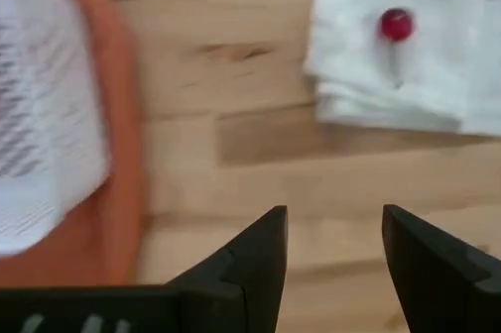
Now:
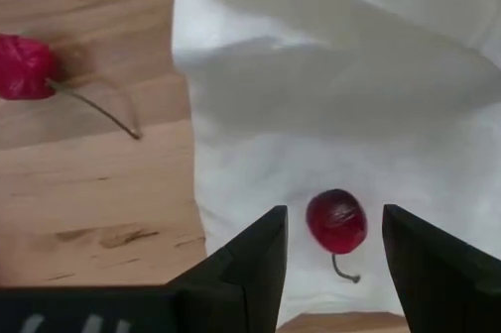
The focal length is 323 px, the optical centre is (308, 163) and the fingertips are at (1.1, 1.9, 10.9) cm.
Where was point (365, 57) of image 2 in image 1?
out of view
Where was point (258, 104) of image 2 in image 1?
out of view
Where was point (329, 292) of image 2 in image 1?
[381, 95]
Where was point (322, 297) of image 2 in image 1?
[376, 99]
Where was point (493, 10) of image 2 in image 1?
out of view
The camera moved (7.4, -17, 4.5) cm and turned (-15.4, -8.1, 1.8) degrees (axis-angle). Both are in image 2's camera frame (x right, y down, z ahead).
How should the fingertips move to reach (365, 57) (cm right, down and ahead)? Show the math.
Match in image 1: out of view, so can't triangulate
Estimated depth ~ 10.6 cm
Right of the camera = (x - centre x) * depth / focal length = (365 - 308) * 10.6 / 323 = 1.9 cm
Down from the camera = (y - centre y) * depth / focal length = (57 - 163) * 10.6 / 323 = -3.5 cm
Offset = (right, down, depth) - fingertips = (1.9, -3.5, 10.6) - (1.1, 1.9, 10.9) = (0.8, -5.4, -0.3) cm
Is that point where the fingertips would close? no
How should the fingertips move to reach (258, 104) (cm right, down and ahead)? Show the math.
Match in image 1: out of view, so can't triangulate
Estimated depth ~ 11.2 cm
Right of the camera = (x - centre x) * depth / focal length = (258 - 308) * 11.2 / 323 = -1.7 cm
Down from the camera = (y - centre y) * depth / focal length = (104 - 163) * 11.2 / 323 = -2.0 cm
Offset = (right, down, depth) - fingertips = (-1.7, -2.0, 11.2) - (1.1, 1.9, 10.9) = (-2.8, -3.9, 0.3) cm
Is that point where the fingertips would close? no
